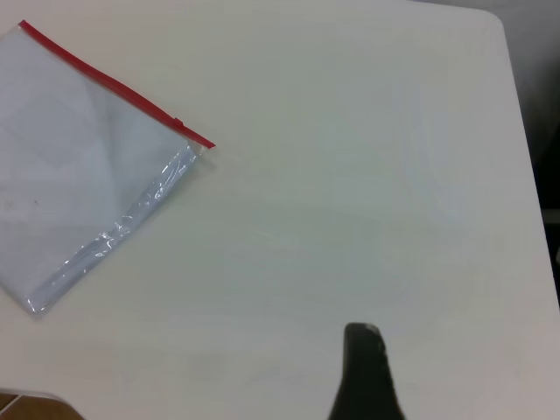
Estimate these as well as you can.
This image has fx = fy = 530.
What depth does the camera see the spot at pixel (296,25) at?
About 69.9 cm
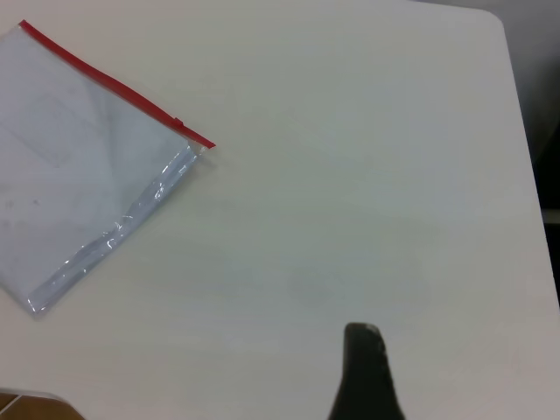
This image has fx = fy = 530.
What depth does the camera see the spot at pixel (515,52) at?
About 83.6 cm
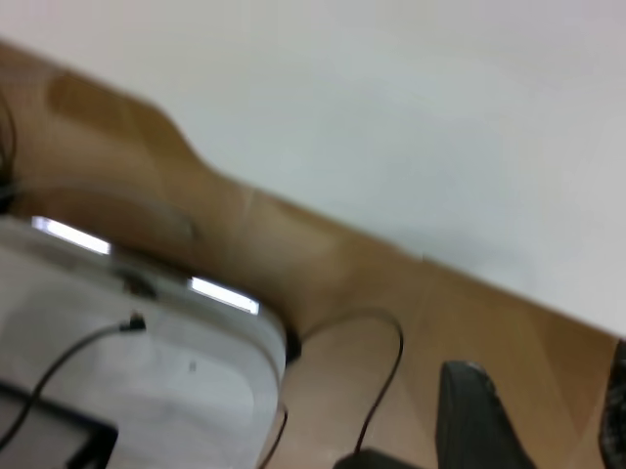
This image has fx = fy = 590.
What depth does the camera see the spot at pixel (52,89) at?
About 41.0 cm
